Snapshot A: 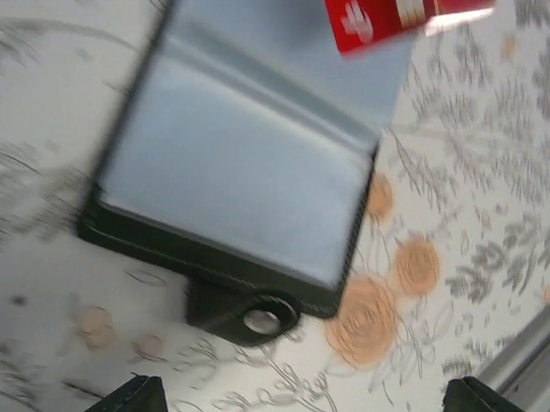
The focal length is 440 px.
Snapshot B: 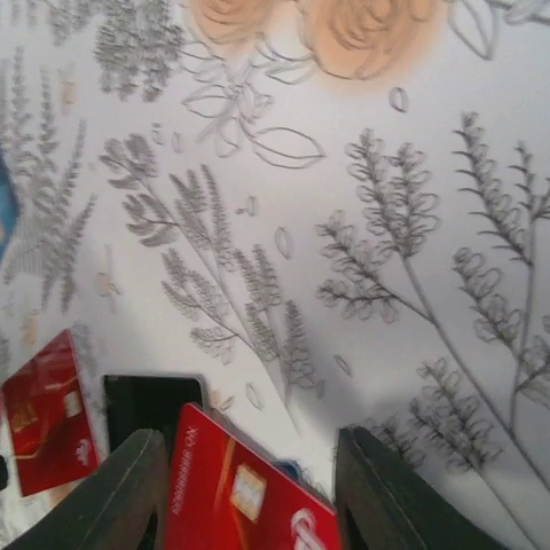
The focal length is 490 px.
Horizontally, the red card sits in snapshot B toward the left.
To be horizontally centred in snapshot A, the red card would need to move left.
